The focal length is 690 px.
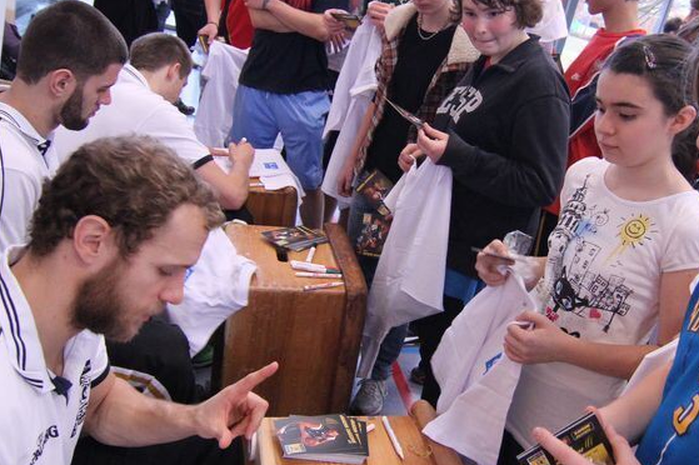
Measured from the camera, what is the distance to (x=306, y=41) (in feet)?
11.6

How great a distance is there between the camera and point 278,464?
1.60 meters

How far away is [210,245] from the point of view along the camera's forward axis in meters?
2.30

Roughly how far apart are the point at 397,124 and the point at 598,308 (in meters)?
1.38

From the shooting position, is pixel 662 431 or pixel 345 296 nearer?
pixel 662 431

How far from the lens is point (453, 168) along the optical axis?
2116 millimetres

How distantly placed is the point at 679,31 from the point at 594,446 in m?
1.42

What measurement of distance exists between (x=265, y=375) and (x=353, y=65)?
1.82 m

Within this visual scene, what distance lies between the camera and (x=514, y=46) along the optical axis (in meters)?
2.11

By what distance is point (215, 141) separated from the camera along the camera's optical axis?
420 centimetres

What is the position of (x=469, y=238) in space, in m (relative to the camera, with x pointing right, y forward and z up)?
(0.40, 2.26, -0.02)

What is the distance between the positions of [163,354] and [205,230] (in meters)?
0.92

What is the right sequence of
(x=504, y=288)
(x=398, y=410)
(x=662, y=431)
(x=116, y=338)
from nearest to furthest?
(x=662, y=431), (x=116, y=338), (x=504, y=288), (x=398, y=410)

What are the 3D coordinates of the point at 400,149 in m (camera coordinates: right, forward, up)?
(0.20, 2.66, 0.32)

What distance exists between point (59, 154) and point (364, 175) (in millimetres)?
1078

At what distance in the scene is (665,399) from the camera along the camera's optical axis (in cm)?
103

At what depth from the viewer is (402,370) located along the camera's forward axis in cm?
312

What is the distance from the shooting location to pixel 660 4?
789 cm

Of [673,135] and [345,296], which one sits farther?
[345,296]

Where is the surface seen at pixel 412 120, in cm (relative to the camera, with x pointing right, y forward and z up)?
(22, 232, 38)

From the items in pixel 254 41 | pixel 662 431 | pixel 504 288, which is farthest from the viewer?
pixel 254 41

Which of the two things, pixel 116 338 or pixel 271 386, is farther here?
pixel 271 386

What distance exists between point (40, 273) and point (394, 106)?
5.09 ft
